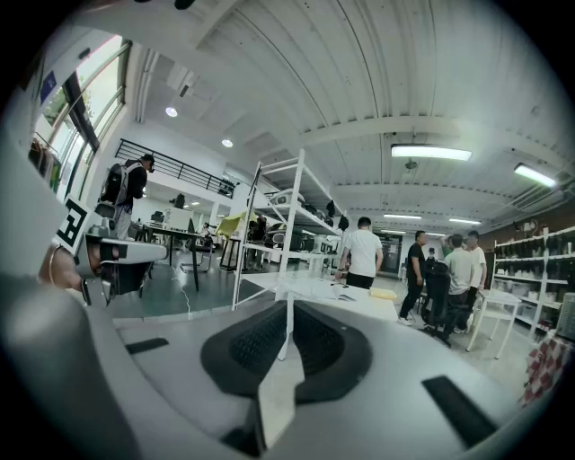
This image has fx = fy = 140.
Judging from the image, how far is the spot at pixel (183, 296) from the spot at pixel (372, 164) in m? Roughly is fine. The distance separating the spot at pixel (183, 296) and the spot at pixel (372, 164) is roughly 3.6 metres.
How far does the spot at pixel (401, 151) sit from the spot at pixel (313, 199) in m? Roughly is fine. The Euclidean distance from the spot at pixel (313, 199) to the spot at pixel (401, 151) measures 1.4 metres.
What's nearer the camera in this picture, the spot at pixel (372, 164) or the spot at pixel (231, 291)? Of the spot at pixel (372, 164) and the spot at pixel (231, 291), nearest the camera position is the spot at pixel (231, 291).
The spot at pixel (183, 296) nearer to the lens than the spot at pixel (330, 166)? Yes.
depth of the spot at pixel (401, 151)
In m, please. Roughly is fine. The depth at the spot at pixel (401, 151) is 1.3 metres.
